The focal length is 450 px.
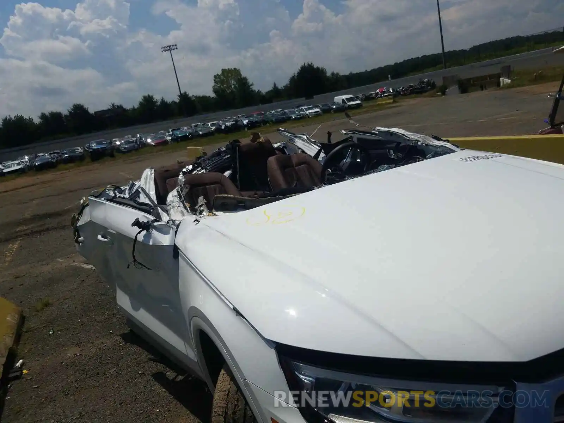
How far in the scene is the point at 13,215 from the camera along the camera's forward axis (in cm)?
1453

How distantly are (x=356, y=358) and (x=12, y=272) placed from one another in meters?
7.52

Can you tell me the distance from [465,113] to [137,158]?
22591 mm

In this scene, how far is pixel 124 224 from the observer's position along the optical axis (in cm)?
311

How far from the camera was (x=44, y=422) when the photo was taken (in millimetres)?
3223

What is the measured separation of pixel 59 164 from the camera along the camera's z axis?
35344 millimetres

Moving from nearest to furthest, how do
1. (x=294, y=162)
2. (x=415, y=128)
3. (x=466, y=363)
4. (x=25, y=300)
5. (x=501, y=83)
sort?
(x=466, y=363) → (x=294, y=162) → (x=25, y=300) → (x=415, y=128) → (x=501, y=83)

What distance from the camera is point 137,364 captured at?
3791 millimetres

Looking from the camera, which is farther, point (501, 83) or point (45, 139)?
point (45, 139)

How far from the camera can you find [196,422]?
2.88 metres

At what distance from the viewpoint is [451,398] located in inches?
54.4

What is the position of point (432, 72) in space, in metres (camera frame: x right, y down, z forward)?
(20.63, -19.09, 61.88)

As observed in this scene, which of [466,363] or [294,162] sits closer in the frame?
[466,363]

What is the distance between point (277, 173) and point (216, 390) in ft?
7.18

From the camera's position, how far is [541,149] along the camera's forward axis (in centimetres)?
674

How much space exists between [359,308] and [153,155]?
1310 inches

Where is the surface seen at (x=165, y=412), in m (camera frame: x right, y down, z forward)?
(-0.79, 1.36, 3.06)

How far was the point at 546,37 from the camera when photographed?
221ft

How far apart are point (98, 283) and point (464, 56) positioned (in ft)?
279

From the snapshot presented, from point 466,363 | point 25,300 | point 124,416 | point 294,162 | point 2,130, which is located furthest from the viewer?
point 2,130

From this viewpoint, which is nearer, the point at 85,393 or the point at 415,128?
the point at 85,393

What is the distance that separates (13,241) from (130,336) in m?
7.43

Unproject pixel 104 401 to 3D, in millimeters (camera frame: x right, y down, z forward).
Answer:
(-1314, 1403, 3340)
